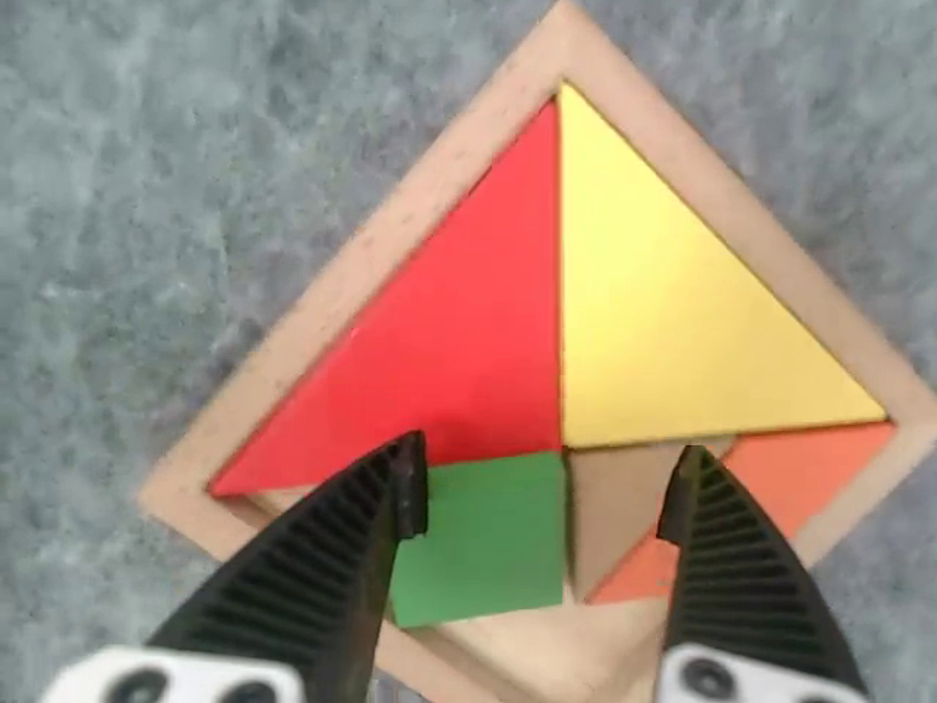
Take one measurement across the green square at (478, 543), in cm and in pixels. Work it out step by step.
Actual span: about 3.3 cm
Opposite edges: (467, 463), (488, 614)
Span in pixels = sqrt((488 - 467)^2 + (614 - 463)^2) = 152 px
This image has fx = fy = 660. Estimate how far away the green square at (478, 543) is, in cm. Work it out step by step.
Distance from the camera = focal length * actual span / span in pixels = 660 * 3.3 / 152 = 14.3 cm
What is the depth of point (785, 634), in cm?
8.2
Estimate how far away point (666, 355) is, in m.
0.137
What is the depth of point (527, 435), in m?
0.138
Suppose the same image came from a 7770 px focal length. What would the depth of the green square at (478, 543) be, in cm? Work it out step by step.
Distance from the camera = focal length * actual span / span in pixels = 7770 * 3.3 / 152 = 168.7 cm
